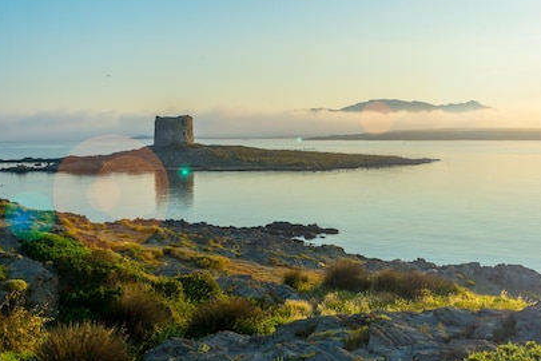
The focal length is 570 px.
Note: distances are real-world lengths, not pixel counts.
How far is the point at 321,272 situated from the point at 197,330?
15.2 metres

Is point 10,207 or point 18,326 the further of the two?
point 10,207

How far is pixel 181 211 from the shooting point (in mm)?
63948

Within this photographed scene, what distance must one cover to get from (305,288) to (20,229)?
10257 millimetres

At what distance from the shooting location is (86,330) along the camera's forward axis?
1090 centimetres

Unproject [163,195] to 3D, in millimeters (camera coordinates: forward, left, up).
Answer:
(79871, 14740, -2078)

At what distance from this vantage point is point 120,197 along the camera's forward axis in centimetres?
7843

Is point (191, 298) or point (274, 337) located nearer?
point (274, 337)

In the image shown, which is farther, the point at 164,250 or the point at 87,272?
the point at 164,250

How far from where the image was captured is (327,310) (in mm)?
16149

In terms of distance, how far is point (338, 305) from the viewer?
57.1 feet

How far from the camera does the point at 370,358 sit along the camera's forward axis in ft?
31.1

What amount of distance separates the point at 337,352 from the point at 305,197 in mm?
69414

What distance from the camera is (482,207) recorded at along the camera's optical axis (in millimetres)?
60905

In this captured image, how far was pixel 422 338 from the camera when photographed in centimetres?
1072

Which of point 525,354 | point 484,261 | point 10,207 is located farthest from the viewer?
point 484,261

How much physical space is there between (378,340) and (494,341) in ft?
6.61

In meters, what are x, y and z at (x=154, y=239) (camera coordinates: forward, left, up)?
(33.10, 6.60, -3.36)

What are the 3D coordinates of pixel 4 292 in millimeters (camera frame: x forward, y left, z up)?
(13672, 6139, -2564)

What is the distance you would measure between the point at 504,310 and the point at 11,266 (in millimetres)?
12222

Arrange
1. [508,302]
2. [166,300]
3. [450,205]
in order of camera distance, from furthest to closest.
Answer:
[450,205] → [508,302] → [166,300]

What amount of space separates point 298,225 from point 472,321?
4135 cm

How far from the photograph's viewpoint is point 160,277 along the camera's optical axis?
1847 cm
